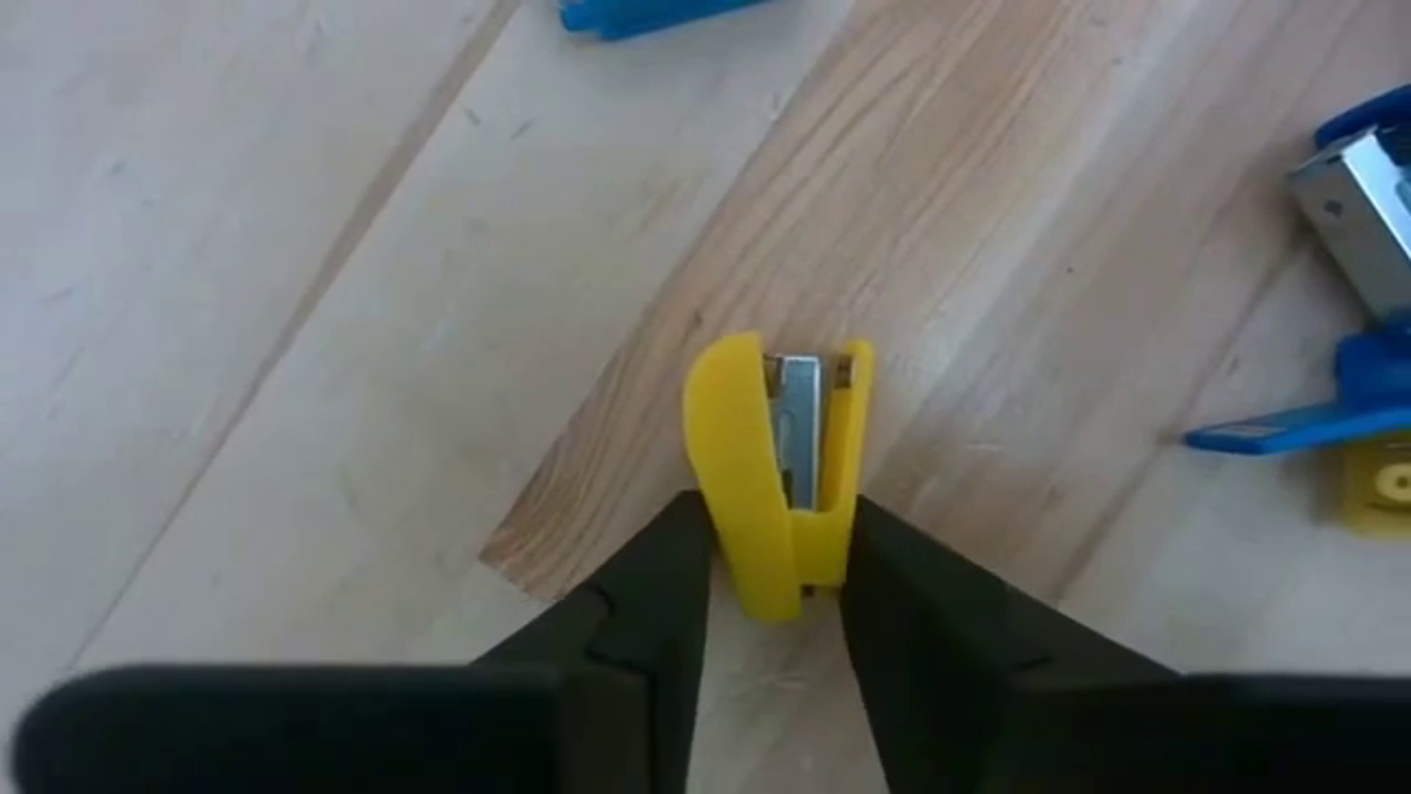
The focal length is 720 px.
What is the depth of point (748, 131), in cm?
11.1
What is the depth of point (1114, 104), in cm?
11.0
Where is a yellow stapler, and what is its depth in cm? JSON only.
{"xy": [777, 406], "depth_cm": 9.8}
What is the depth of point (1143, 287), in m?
0.109
